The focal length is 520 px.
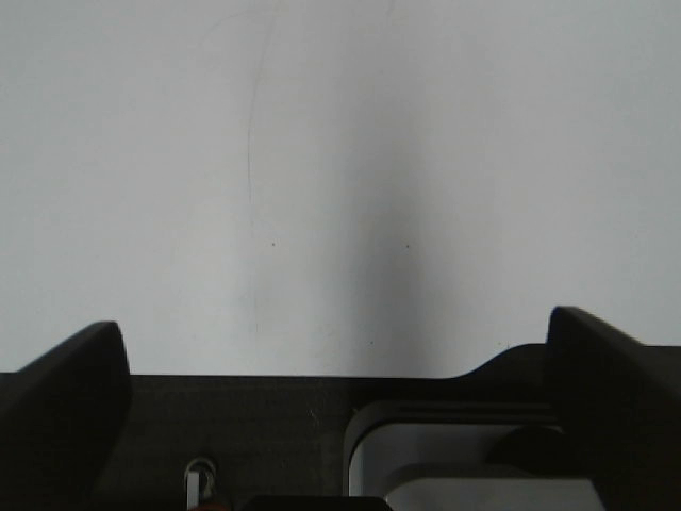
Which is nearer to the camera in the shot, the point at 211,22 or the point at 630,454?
the point at 630,454

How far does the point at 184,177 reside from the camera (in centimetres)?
36.1

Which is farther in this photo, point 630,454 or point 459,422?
point 459,422

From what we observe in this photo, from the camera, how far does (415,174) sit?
1.209 ft

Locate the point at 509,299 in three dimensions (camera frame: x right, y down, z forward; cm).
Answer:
(11.8, 4.7, 36.5)

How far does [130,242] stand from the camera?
0.356 meters

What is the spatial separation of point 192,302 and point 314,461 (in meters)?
0.912

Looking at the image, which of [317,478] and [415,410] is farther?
[317,478]

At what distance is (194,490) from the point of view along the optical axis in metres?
1.105

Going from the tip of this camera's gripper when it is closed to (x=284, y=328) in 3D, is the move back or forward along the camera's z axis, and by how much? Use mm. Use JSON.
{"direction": "forward", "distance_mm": 235}

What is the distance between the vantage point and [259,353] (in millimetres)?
353

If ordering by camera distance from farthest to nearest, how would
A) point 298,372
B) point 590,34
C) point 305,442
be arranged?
point 305,442
point 590,34
point 298,372

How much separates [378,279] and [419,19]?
0.187 metres

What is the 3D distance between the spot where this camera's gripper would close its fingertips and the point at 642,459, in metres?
0.061

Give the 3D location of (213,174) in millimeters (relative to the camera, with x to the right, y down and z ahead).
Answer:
(-86, -40, 362)

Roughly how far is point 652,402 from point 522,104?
0.323m

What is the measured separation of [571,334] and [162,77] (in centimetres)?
33.3

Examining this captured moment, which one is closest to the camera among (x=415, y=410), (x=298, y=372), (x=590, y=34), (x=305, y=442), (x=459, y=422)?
(x=298, y=372)

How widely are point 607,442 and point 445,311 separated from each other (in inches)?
10.38

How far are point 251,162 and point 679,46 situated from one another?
32.0cm

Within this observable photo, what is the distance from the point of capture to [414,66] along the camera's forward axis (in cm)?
37.4

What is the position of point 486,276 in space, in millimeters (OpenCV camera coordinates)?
(103, 31, 365)

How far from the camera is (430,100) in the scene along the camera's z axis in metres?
0.373

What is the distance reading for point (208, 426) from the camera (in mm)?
1139

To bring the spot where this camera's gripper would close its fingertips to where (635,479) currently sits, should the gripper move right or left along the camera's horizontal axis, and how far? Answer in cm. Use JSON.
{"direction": "right", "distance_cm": 5.1}

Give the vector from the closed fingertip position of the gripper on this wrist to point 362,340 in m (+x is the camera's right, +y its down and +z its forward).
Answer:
(0.016, 0.042, 0.237)

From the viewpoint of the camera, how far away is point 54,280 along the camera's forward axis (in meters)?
0.352
